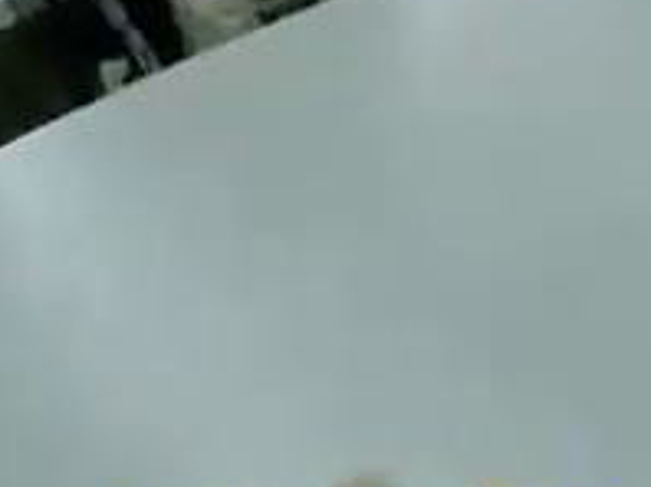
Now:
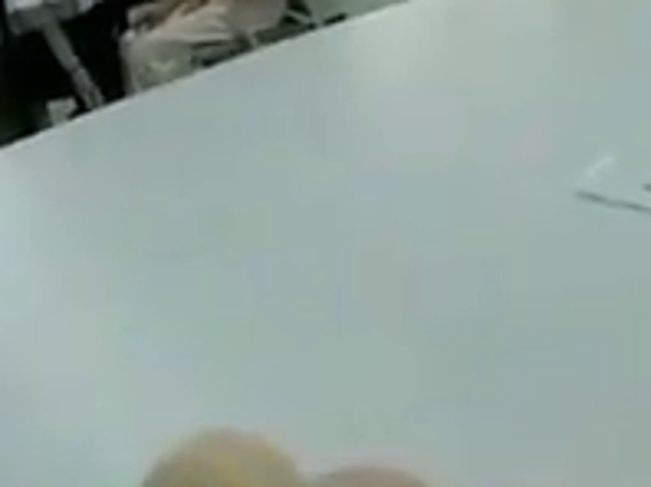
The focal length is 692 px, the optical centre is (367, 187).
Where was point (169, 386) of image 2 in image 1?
[261, 401]
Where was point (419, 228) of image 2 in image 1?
[527, 203]
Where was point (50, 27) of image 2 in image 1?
out of view
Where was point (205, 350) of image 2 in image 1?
[299, 355]
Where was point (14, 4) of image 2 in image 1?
out of view
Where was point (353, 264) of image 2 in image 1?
[459, 247]
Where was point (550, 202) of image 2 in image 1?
out of view
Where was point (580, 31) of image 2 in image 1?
out of view
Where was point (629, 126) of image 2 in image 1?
out of view
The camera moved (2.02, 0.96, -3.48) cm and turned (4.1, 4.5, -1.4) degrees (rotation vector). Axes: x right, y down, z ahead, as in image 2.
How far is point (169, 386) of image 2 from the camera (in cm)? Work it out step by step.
In image 1: (261, 401)
Lens distortion: too large to triangulate
Depth: about 23.9 cm
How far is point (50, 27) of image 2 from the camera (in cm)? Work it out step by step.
In image 1: out of view, so can't triangulate
Depth: about 184.6 cm
